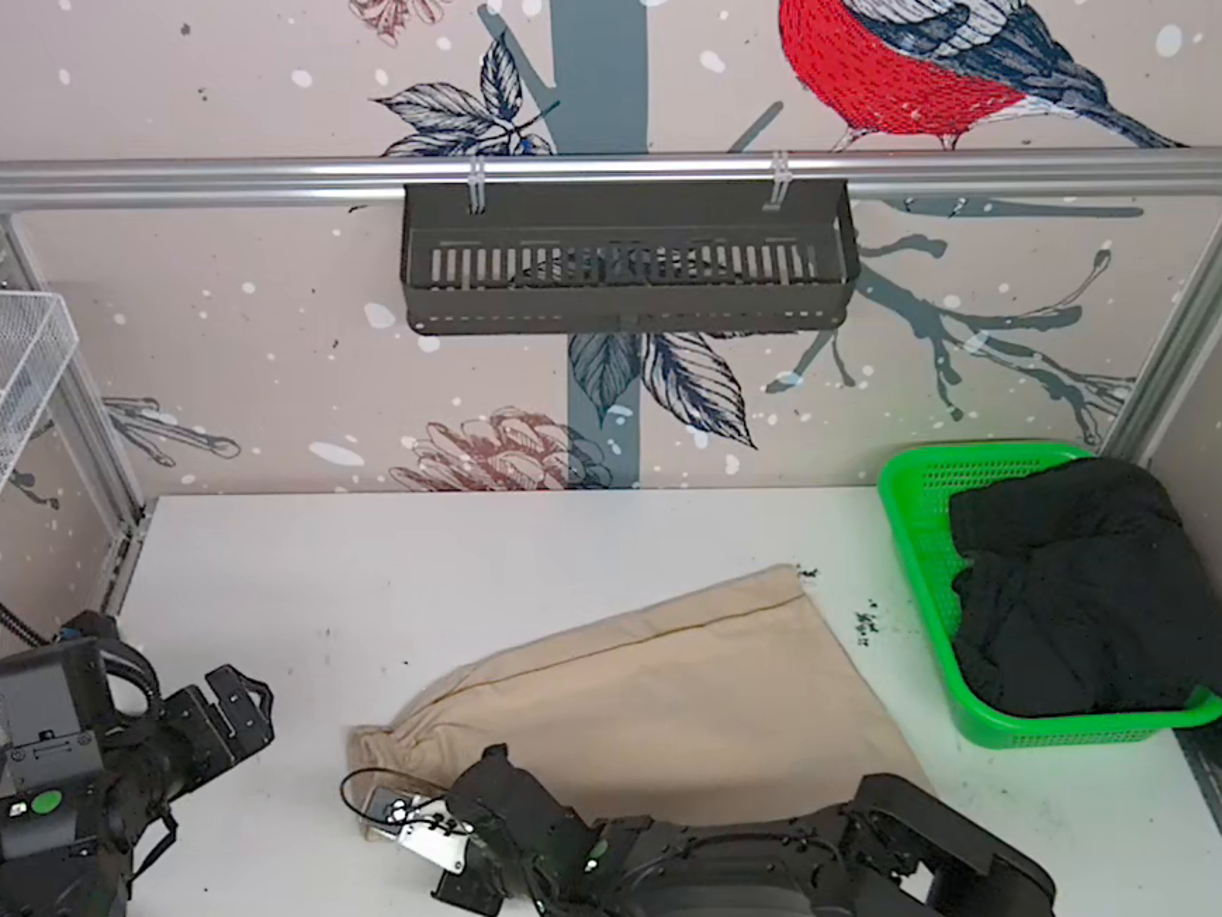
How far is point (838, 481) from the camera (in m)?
1.253
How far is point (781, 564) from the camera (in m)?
1.165
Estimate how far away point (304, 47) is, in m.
0.878
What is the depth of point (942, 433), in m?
1.210
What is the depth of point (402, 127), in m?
0.933
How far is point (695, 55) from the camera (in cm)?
89.9
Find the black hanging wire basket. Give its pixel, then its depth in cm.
(522, 256), 95.3 cm
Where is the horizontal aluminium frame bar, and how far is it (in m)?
(446, 179), 0.919 m
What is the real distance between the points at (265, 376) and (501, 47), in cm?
44.1
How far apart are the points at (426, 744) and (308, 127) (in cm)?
57.5
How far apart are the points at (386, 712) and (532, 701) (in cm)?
15.4
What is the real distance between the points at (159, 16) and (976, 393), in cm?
91.1
